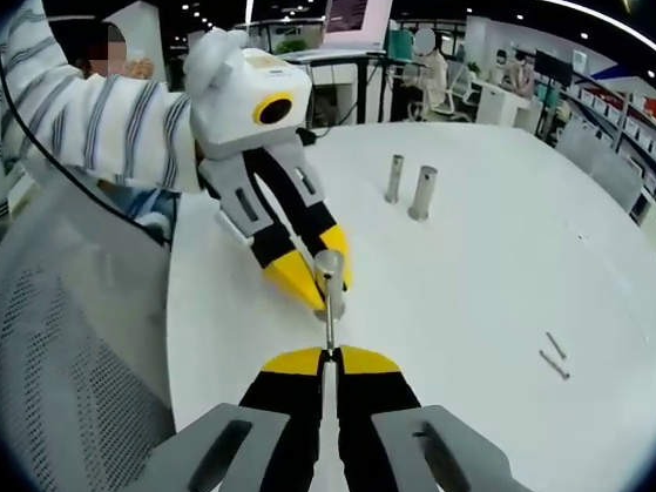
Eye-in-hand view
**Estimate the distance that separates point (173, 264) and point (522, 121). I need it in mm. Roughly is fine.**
About 4020 mm.

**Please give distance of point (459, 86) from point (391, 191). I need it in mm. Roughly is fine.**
About 3479 mm.

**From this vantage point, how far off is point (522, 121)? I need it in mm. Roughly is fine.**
About 2363 mm.

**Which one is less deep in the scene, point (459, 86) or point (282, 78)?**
Point (282, 78).

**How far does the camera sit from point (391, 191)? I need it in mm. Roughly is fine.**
About 298 mm.

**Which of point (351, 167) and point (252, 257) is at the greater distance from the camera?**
Point (351, 167).

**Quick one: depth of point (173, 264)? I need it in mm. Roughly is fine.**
About 233 mm.

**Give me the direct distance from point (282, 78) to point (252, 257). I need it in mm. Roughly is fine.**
About 173 mm.

